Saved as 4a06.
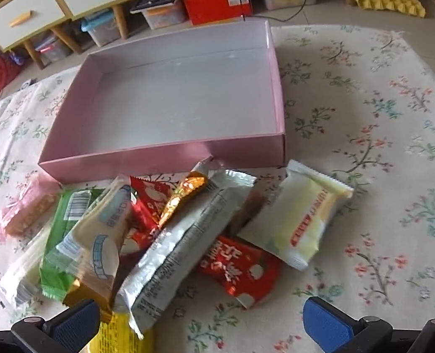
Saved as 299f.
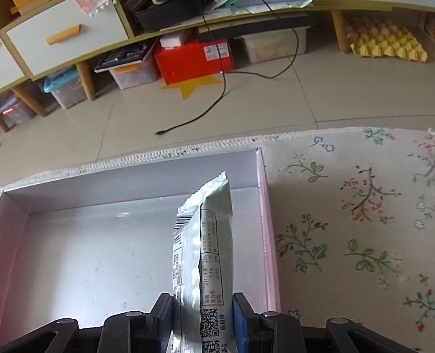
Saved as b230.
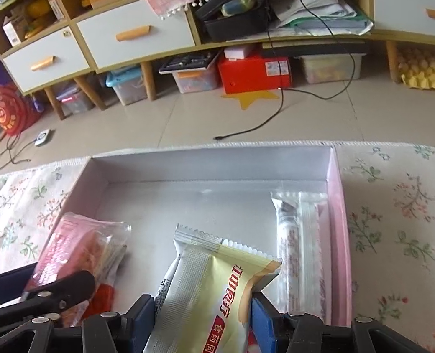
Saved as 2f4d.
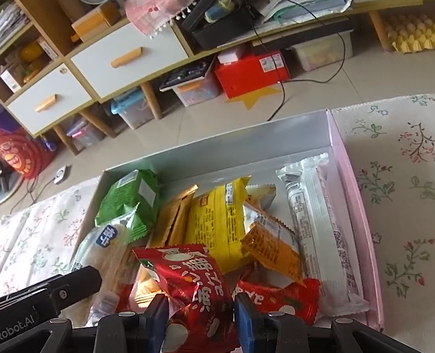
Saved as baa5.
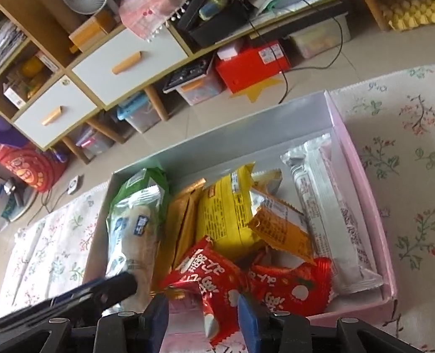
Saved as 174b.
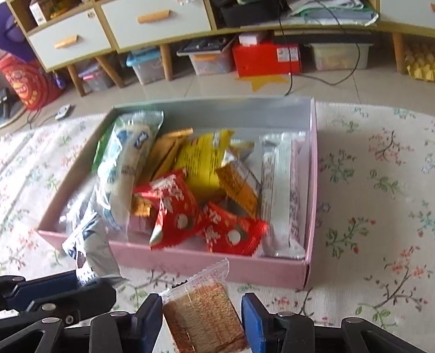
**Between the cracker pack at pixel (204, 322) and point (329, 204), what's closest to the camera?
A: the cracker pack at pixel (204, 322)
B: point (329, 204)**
A

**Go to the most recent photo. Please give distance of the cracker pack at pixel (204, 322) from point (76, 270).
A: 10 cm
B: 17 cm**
A

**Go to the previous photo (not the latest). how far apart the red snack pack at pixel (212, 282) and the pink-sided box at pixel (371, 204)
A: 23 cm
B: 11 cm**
B

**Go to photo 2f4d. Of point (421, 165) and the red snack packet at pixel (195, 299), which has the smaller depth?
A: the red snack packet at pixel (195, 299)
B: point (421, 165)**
A

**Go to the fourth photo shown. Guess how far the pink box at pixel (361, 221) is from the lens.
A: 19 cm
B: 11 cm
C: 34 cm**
A

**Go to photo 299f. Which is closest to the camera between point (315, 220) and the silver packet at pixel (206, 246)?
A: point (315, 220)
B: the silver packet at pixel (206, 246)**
B

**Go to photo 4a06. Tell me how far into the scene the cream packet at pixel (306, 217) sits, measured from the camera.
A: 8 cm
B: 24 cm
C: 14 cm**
B

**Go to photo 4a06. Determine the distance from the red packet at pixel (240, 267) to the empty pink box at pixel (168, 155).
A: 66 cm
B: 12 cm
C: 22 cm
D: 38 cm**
B

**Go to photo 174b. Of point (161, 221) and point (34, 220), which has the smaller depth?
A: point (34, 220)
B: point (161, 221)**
B

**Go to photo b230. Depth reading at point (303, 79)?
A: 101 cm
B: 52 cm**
A

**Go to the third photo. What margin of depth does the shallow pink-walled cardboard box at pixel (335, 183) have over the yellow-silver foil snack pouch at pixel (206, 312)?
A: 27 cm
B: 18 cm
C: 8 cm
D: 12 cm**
D

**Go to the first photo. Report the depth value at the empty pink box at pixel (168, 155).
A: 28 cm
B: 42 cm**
A

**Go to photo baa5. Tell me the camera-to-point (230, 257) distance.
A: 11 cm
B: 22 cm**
B

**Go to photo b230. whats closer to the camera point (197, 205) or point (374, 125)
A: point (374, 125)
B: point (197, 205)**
B

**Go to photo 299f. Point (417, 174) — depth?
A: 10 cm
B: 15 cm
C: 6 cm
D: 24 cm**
D

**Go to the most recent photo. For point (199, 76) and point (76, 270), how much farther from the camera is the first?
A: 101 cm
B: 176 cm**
A

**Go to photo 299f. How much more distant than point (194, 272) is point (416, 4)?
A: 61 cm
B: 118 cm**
A

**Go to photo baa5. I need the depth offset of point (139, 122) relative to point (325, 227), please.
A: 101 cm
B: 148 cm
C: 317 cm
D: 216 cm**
A

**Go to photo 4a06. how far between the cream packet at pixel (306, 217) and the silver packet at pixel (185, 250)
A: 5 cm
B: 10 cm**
B

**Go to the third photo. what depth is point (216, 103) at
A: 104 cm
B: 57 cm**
A

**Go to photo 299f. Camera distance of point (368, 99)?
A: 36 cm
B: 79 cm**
B

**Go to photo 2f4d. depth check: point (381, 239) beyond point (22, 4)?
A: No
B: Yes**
A

